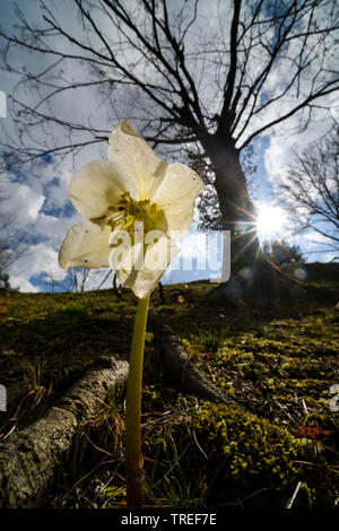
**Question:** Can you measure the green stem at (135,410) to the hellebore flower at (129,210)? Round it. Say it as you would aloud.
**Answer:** Ten centimetres.

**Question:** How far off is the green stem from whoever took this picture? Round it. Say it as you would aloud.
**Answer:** Fourteen centimetres.

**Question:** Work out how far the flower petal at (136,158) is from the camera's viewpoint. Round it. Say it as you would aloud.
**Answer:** Sixteen centimetres.

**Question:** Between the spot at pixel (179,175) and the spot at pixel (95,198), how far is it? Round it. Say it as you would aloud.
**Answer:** Five centimetres.

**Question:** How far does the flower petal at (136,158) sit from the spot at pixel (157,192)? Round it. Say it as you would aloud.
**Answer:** Two centimetres.

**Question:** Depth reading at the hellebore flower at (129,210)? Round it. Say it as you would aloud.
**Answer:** Seventeen centimetres.

